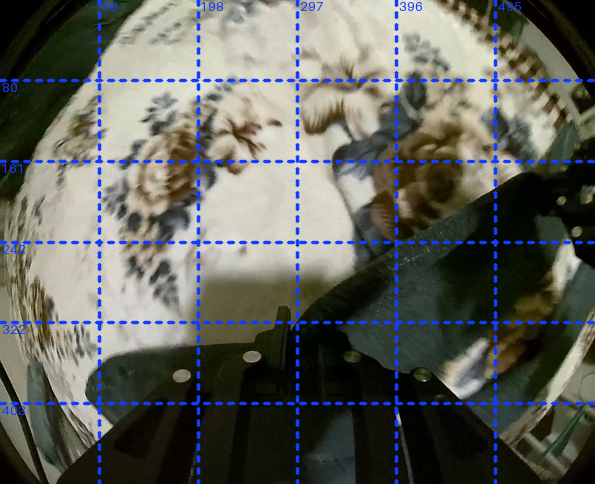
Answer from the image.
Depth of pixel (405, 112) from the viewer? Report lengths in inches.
7.5

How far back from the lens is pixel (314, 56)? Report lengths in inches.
8.1

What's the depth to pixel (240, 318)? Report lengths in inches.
8.2

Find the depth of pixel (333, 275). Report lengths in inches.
7.8

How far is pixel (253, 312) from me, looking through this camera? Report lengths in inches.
8.1

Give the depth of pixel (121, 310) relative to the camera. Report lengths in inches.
9.2

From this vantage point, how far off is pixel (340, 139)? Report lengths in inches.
7.9

